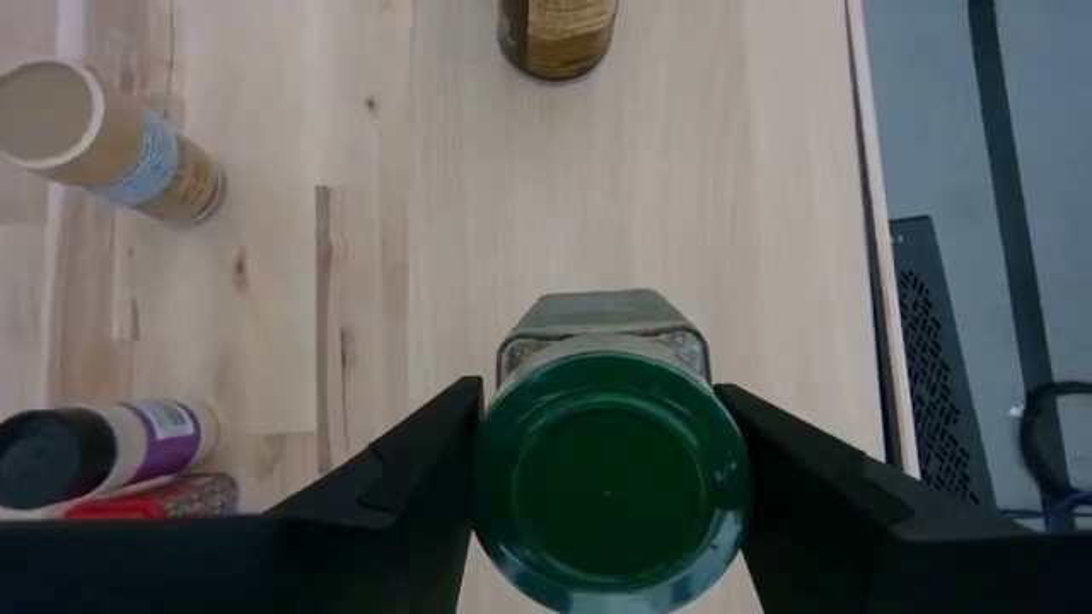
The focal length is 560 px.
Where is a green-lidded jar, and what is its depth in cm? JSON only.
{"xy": [611, 471], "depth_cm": 8.2}
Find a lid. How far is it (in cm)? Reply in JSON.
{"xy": [58, 451], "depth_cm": 24.8}
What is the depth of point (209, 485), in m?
0.33
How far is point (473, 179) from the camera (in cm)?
23.4
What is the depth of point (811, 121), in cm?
24.4
